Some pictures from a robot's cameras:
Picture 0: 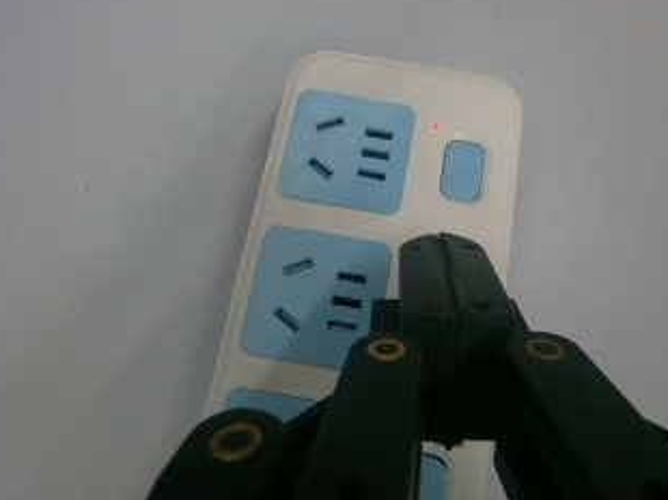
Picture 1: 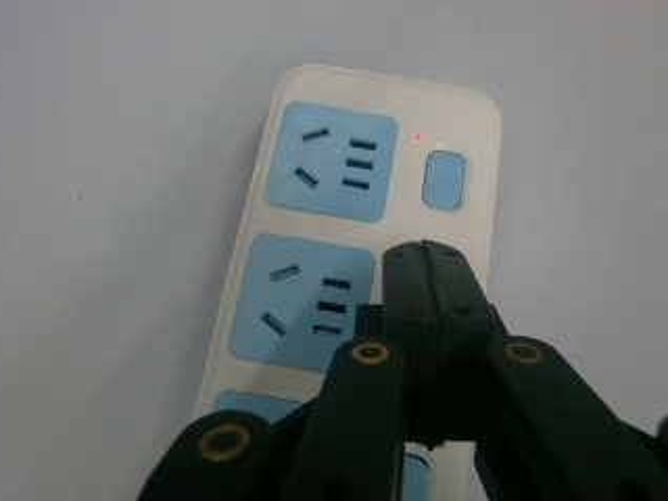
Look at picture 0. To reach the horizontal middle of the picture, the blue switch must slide left.
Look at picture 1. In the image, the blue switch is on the right.
